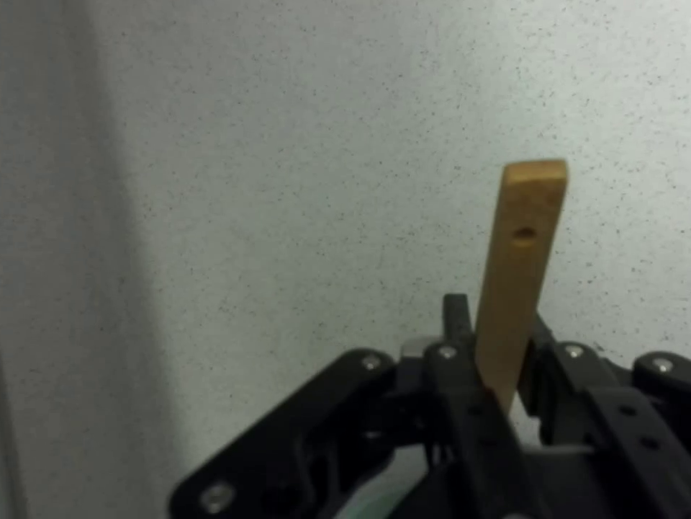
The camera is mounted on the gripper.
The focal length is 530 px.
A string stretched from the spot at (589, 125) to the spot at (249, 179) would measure 24.2 cm.
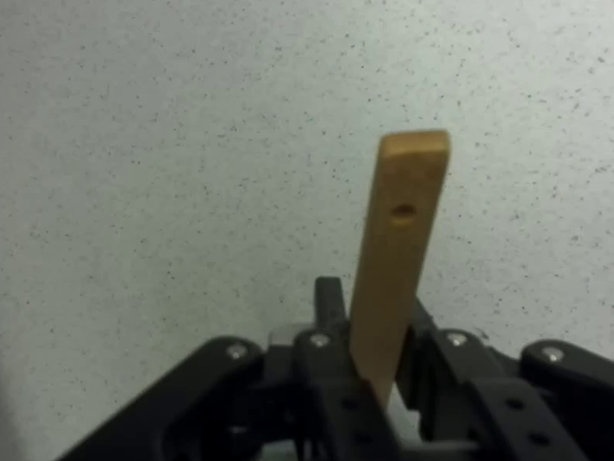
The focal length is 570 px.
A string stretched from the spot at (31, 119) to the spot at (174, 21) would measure 12.4 cm.
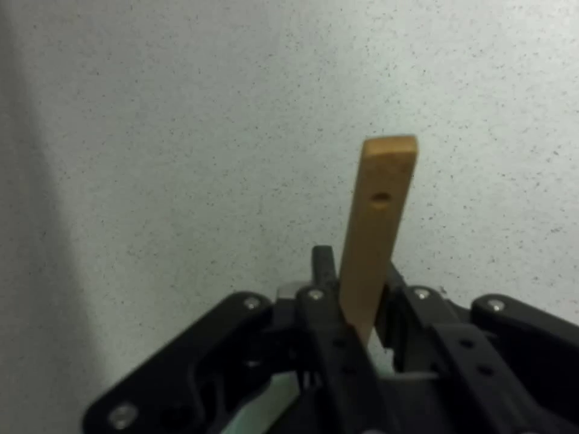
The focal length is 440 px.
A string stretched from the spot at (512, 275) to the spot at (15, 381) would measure 41.4 cm.
